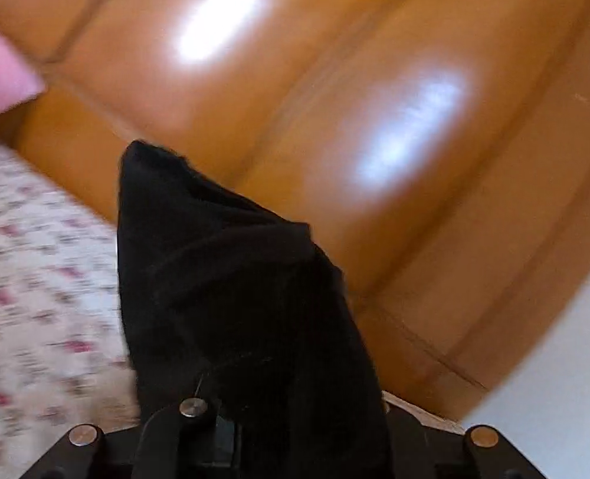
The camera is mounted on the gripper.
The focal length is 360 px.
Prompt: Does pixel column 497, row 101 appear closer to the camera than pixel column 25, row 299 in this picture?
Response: no

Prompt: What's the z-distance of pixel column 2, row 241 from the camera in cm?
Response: 33.9 cm

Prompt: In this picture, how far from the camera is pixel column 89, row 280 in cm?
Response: 42.5 cm

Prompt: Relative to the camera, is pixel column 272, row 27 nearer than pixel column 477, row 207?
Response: yes

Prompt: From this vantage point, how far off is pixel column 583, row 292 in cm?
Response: 101.2 cm

